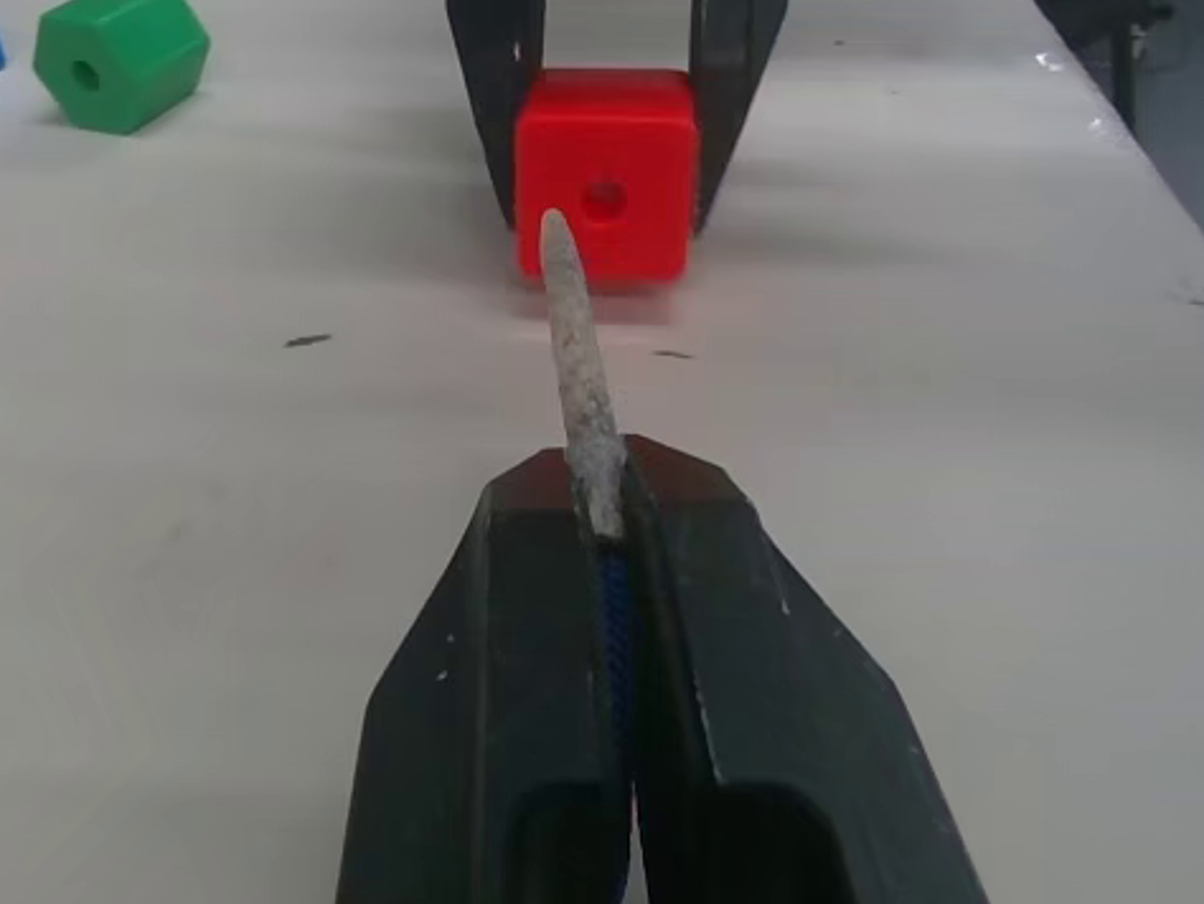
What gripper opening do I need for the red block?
30 mm.
